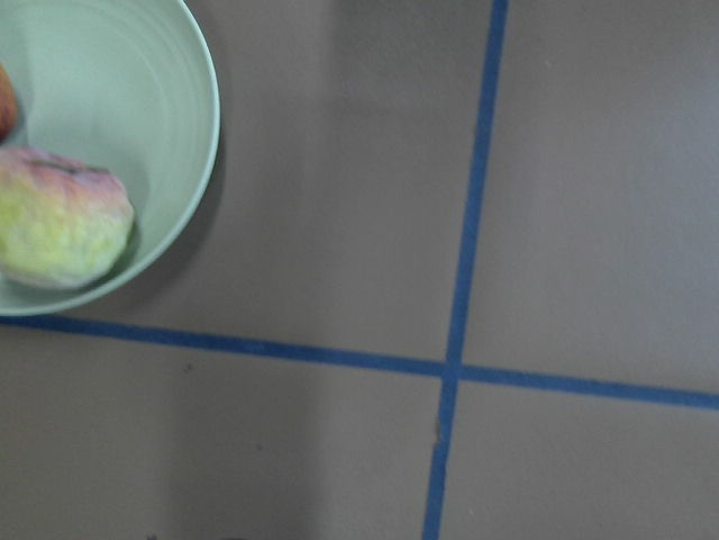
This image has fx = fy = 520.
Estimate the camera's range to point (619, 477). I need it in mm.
Approximately 318 millimetres.
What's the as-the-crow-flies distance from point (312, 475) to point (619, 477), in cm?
Approximately 18.8 centimetres.
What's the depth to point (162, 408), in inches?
Approximately 12.5 inches.
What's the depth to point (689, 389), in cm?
Approximately 32.0 centimetres.
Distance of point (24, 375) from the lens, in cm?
Approximately 31.8 centimetres.
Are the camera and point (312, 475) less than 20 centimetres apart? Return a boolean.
False
